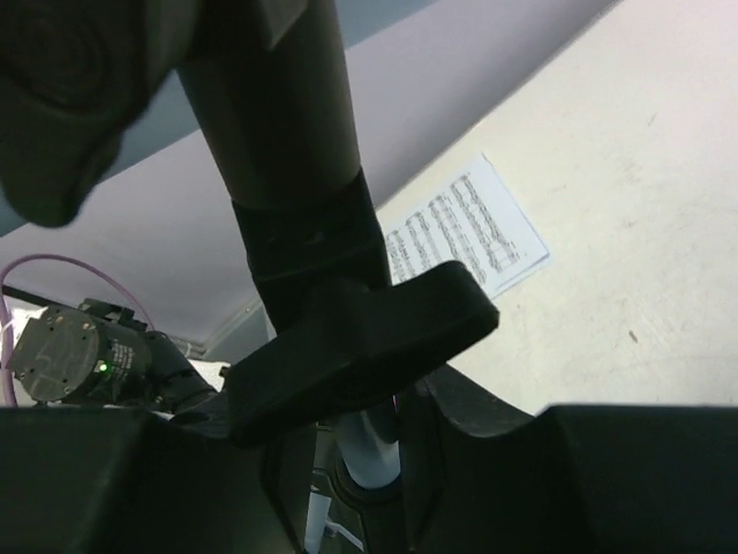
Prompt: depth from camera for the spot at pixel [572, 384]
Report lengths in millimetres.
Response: The depth of the spot at pixel [572, 384] is 451 millimetres.

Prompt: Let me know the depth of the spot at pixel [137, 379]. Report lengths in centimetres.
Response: The spot at pixel [137, 379] has a depth from the camera of 30.7 centimetres.

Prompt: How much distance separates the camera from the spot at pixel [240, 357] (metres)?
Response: The spot at pixel [240, 357] has a depth from the camera of 0.838 metres.

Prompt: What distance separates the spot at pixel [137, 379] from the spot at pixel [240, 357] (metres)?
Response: The spot at pixel [137, 379] and the spot at pixel [240, 357] are 0.543 metres apart.

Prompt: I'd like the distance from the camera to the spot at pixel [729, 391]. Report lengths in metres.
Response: From the lens, the spot at pixel [729, 391] is about 0.371 metres away.

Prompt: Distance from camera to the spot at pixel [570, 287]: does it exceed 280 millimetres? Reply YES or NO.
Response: YES

